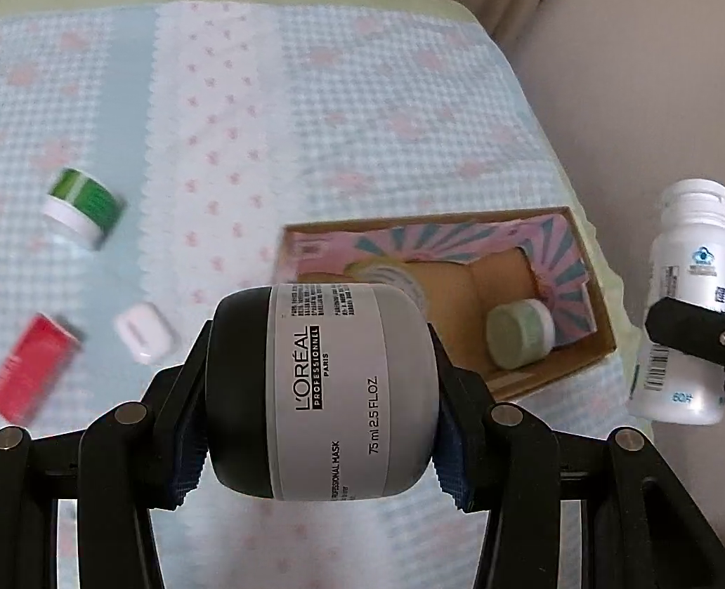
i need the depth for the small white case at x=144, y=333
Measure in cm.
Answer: 36.0 centimetres
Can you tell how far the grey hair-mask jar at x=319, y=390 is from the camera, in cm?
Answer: 8.3 centimetres
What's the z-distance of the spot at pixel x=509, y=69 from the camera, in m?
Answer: 0.638 metres
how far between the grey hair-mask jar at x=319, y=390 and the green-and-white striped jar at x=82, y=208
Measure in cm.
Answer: 35.9 centimetres
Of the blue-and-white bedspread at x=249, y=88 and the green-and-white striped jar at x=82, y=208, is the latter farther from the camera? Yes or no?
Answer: No
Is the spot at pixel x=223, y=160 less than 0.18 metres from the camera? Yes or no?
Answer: No
